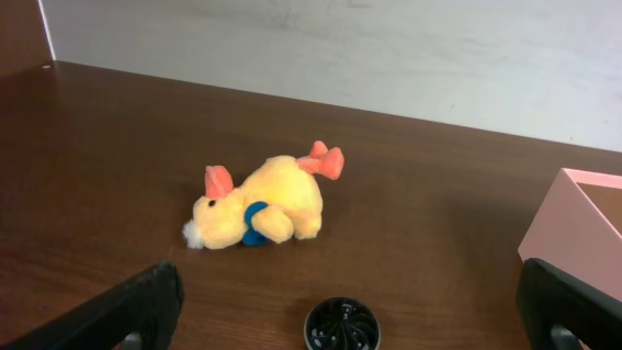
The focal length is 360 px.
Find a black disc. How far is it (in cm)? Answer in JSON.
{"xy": [342, 327], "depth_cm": 23.7}
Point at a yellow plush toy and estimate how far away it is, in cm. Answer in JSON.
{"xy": [261, 212], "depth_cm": 30.0}
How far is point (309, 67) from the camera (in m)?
0.59
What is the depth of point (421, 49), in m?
0.56
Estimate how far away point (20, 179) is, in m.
0.35
